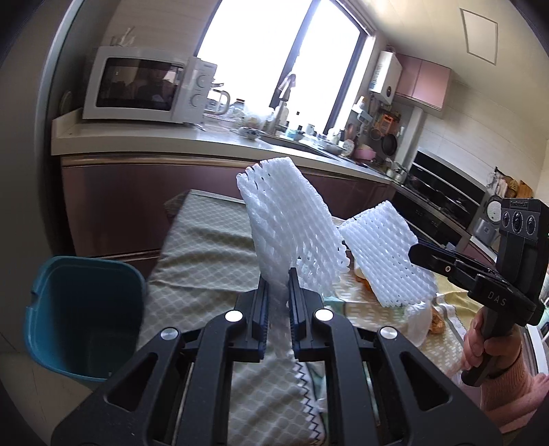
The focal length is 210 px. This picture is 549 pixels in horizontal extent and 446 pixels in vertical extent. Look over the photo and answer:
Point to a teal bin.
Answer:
[82,309]

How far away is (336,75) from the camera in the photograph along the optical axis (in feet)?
5.077

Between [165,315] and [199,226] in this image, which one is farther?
[199,226]

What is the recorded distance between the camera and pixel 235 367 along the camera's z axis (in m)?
0.160

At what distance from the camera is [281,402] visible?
5.52 inches

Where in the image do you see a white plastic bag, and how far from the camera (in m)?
[419,323], 0.250 m

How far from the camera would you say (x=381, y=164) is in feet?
6.744

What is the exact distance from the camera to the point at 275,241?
0.365 ft

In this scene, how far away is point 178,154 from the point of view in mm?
519

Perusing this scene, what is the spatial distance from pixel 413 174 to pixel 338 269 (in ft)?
7.457

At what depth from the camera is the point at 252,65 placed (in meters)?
1.082

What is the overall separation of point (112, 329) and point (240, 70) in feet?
4.587

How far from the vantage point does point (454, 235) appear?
1323 mm

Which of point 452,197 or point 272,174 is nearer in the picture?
point 272,174

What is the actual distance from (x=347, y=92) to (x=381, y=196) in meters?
1.057

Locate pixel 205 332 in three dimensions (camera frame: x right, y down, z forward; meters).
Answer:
(-0.025, 0.039, 0.063)

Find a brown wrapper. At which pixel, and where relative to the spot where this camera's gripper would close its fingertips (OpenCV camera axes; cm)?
(436,321), offset (29.1, 14.7, 14.1)

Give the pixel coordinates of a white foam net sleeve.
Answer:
[292, 220]

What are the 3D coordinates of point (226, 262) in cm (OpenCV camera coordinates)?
(-7.1, 5.6, 28.6)

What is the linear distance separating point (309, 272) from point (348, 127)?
200.0 cm

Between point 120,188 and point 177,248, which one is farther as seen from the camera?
point 120,188
